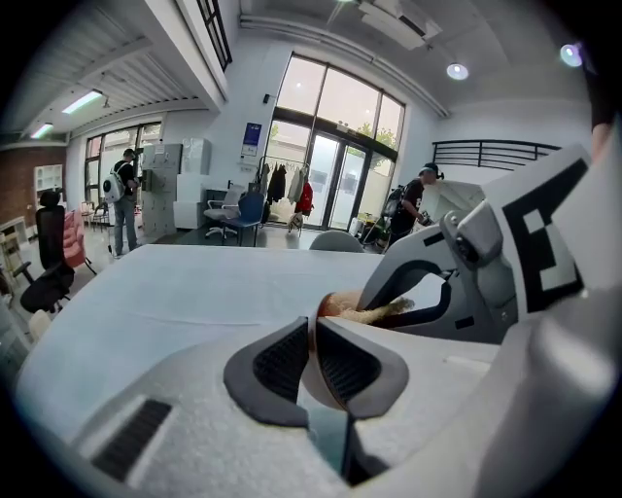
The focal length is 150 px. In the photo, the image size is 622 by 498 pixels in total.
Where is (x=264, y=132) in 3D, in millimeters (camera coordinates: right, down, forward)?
(-929, -2241, 2438)

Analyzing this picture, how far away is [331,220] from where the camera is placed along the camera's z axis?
3.863m

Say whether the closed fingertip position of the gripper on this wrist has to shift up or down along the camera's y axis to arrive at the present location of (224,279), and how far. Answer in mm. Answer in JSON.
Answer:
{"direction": "down", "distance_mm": 26}

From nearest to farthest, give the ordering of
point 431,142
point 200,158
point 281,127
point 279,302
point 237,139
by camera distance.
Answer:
point 279,302 → point 200,158 → point 237,139 → point 281,127 → point 431,142

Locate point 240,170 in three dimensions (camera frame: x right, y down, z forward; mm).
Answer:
(-1414, -1481, 2582)

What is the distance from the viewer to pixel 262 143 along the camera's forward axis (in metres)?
2.507

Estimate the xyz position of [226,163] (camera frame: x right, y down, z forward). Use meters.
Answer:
(-1.674, -1.606, 2.456)

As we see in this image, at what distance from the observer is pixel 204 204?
7.766 ft

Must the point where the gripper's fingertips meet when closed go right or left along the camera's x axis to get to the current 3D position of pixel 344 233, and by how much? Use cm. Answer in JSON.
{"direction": "right", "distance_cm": 14.5}

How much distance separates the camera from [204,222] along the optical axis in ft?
8.228

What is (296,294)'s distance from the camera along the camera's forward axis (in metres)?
0.314

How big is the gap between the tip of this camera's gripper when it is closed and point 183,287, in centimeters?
30.7

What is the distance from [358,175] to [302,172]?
1719 millimetres

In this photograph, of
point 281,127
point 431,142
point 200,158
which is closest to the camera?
point 200,158

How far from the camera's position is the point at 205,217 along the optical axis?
8.255 feet

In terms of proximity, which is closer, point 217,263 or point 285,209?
point 217,263

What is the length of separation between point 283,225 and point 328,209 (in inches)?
48.84

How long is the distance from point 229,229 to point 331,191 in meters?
2.530

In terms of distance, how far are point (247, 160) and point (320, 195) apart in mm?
1851

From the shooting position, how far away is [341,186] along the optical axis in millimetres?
3594

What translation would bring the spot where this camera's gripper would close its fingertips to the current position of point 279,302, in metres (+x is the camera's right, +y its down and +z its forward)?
(-0.073, 0.063, 0.172)

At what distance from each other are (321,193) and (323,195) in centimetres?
7.0

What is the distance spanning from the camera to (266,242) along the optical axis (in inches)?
98.02

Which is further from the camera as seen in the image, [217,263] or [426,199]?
[426,199]

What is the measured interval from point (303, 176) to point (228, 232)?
177.4 cm

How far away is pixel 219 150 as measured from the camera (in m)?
2.315

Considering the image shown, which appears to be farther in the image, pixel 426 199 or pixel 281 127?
pixel 426 199
